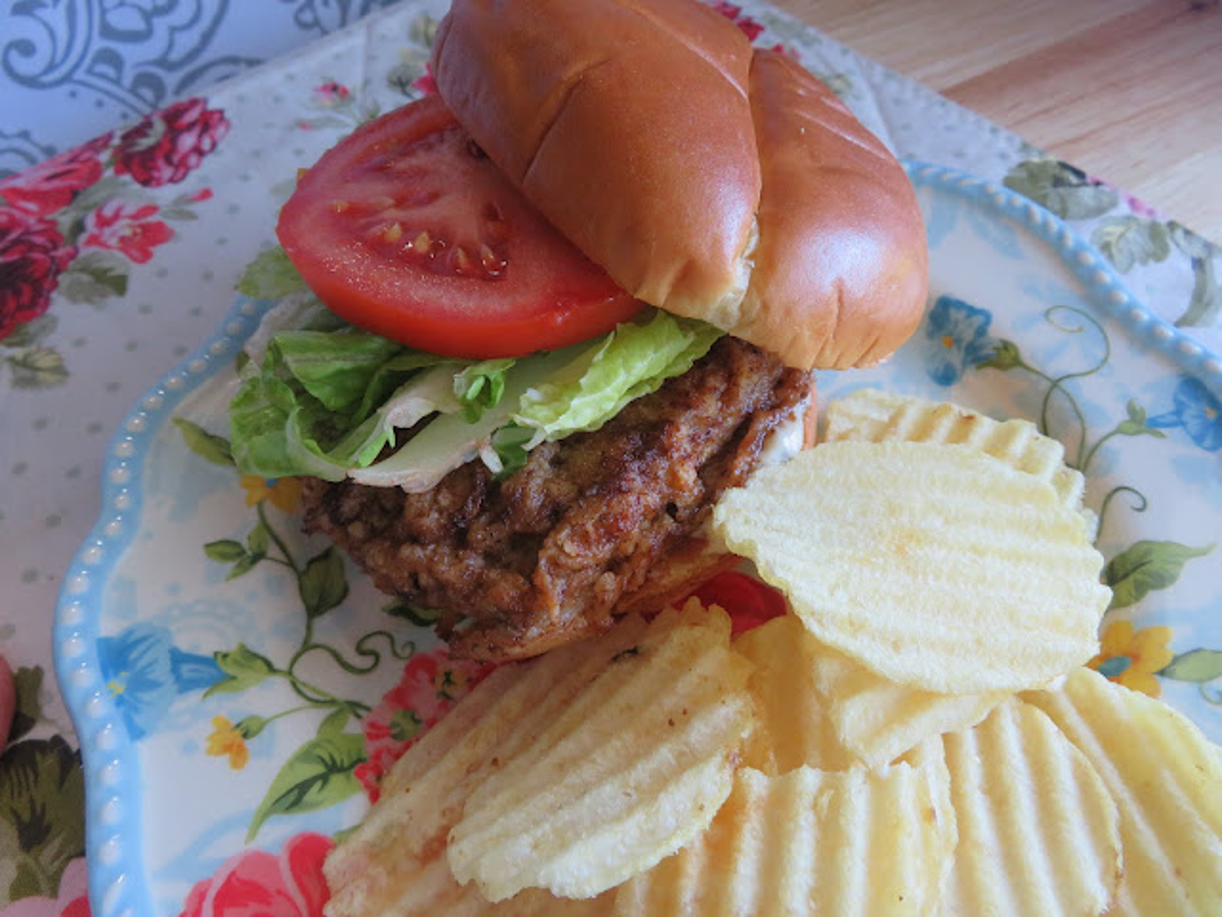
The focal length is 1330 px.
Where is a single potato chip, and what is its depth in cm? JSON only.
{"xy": [925, 564], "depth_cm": 24.7}
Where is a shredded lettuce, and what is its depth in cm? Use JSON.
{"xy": [436, 398], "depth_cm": 25.2}
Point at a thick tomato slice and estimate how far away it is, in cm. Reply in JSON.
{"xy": [442, 245], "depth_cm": 24.8}
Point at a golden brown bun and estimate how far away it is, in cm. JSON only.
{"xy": [827, 232], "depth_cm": 23.8}
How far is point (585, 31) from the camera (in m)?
0.24
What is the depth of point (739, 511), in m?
0.25
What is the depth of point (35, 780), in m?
0.27
